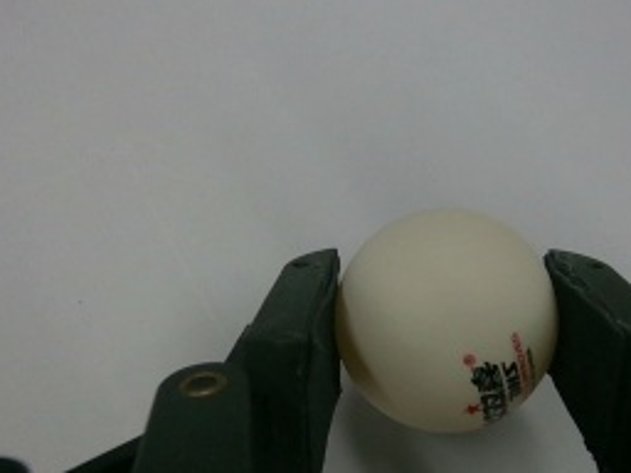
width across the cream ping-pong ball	3.2cm
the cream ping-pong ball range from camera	6.8cm
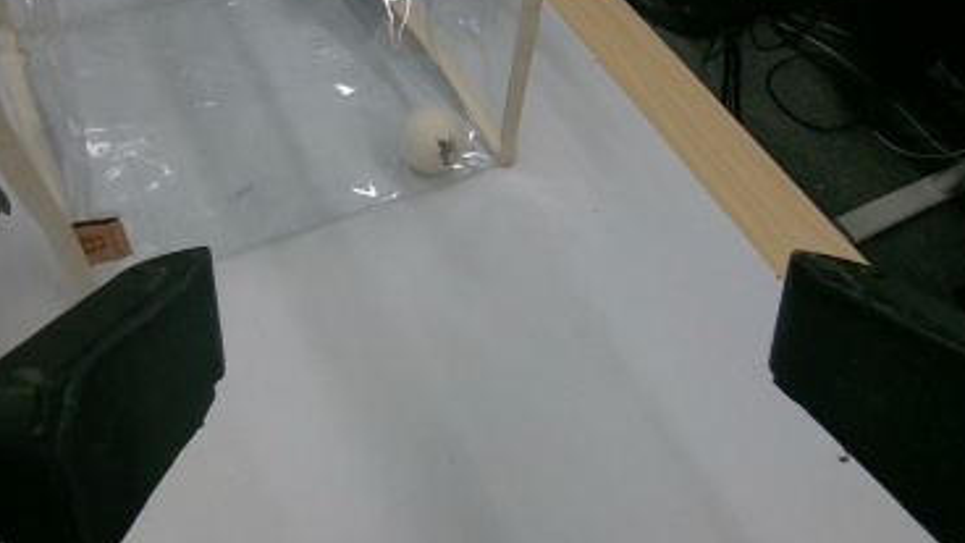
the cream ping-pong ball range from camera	33.6cm
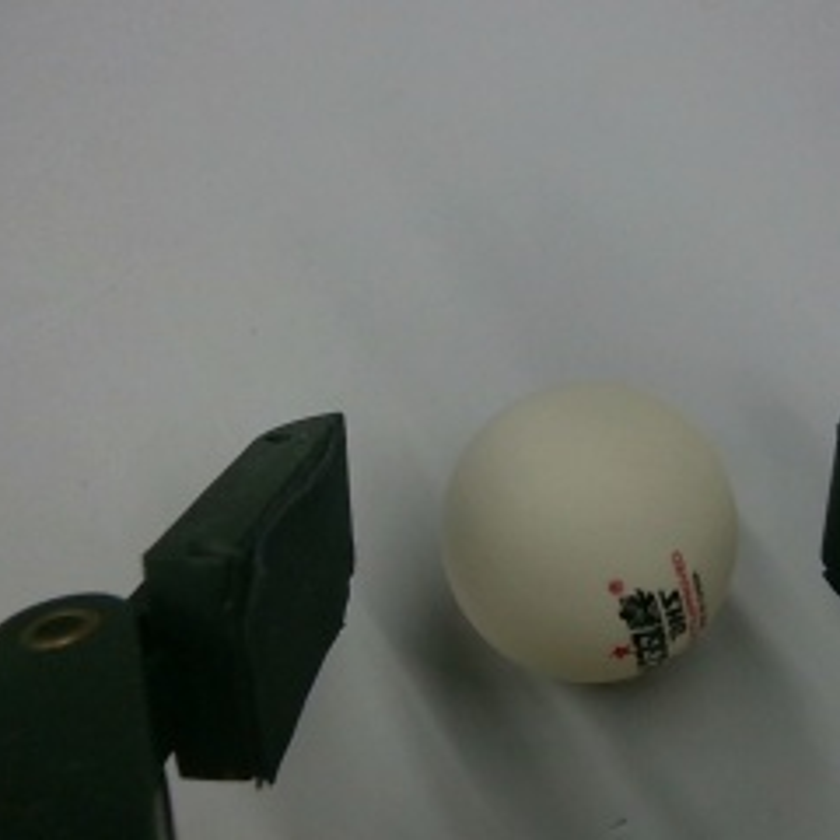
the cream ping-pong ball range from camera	8.6cm
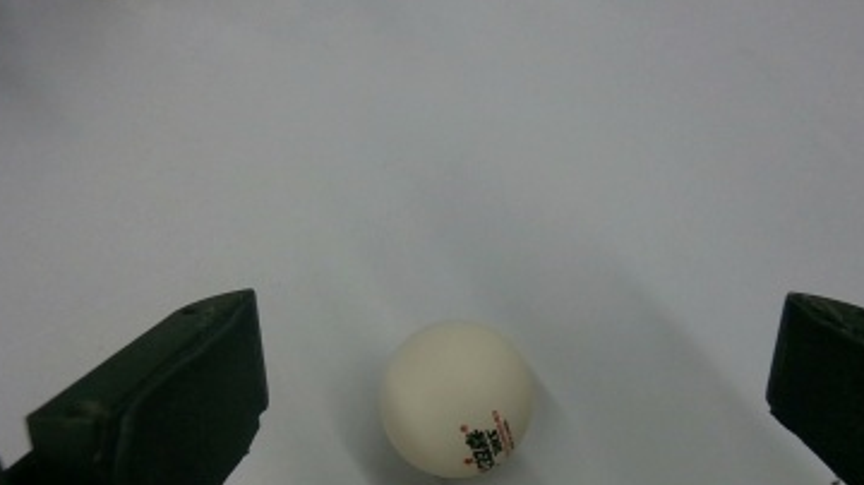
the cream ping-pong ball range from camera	11.8cm
